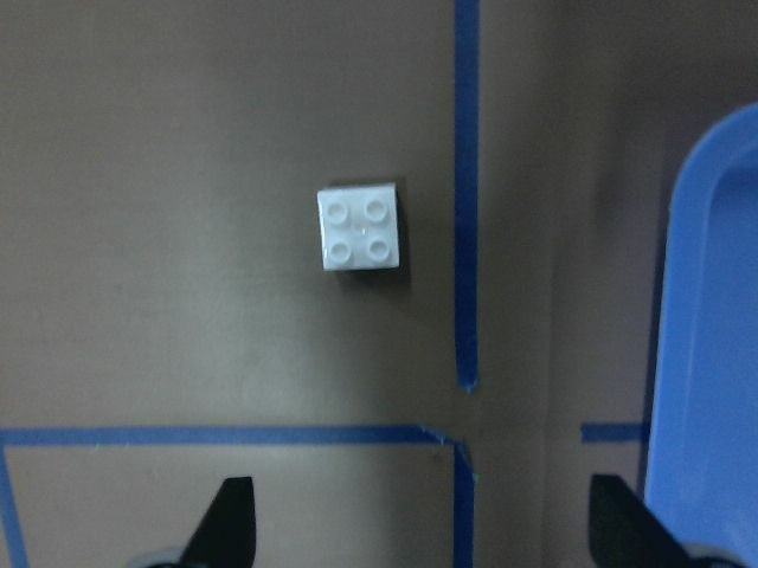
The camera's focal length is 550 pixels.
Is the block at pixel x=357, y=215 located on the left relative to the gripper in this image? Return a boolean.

True

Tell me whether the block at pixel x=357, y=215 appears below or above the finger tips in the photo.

Above

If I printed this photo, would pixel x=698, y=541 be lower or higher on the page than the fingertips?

Lower

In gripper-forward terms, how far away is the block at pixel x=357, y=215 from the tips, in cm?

8.2

